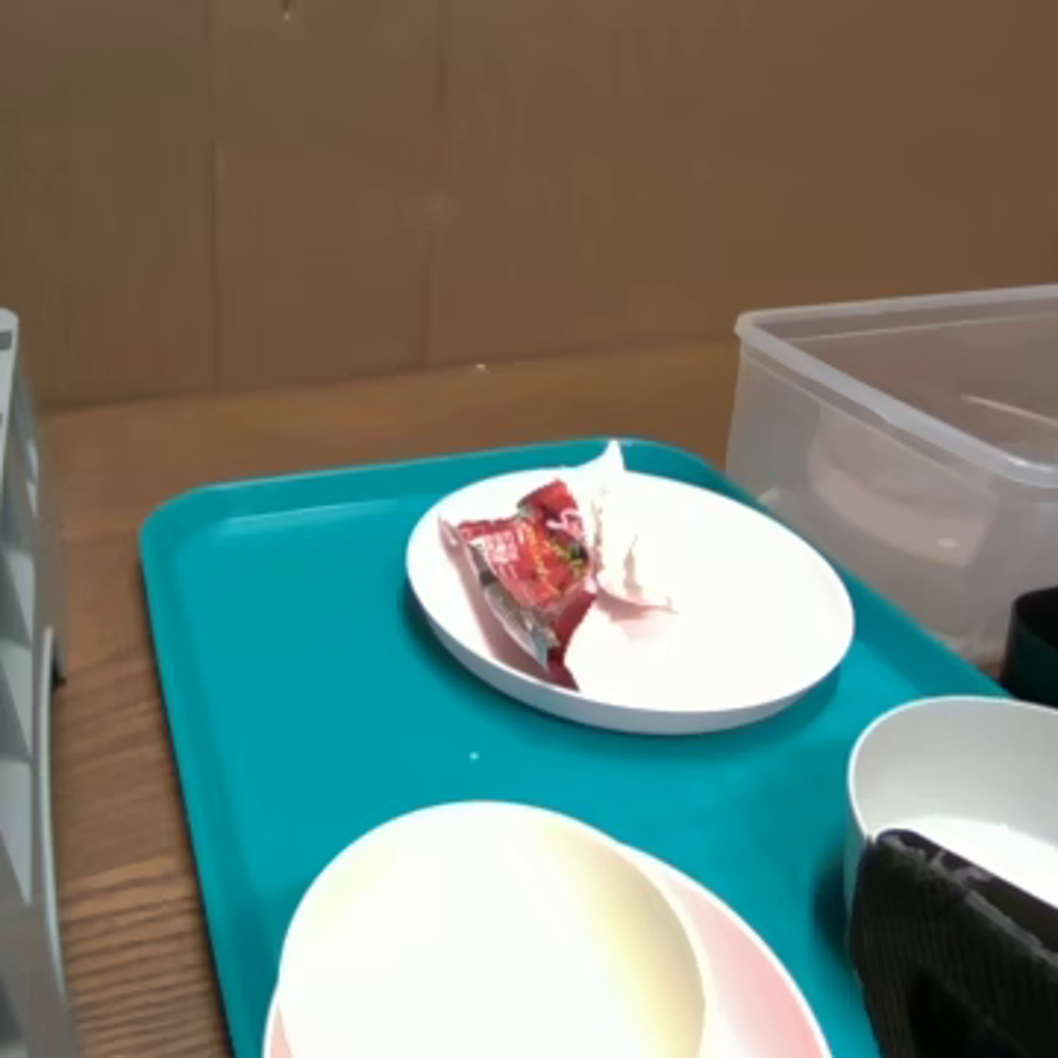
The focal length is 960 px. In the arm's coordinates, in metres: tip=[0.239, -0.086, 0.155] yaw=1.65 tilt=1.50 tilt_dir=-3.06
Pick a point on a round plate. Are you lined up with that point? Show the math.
Round plate: pixel (733, 656)
Going straight down, the gripper lands: below the image
Error right in the image ≈ 0.141 m
Error up in the image ≈ 0.243 m
Image right, in the arm's axes = (cos(yaw), sin(yaw)) = (cos(1.65), sin(1.65)) = (-0.079, 0.997)
Image up, in the arm's axes = (-sin(yaw), cos(yaw)) = (-0.997, -0.079)
Move = error right × image right + error up × image up = 0.141 × (-0.079, 0.997) + 0.243 × (-0.997, -0.079) = (-0.253, 0.121) m
Target = tip + move = (0.239, -0.086) + (-0.253, 0.121) = (-0.014, 0.035) m
Distance to move = √((-0.253)² + 0.121²) = 0.280 m
Lined up (within 0.02 m)? 0.280 ≥ 0.02, so no
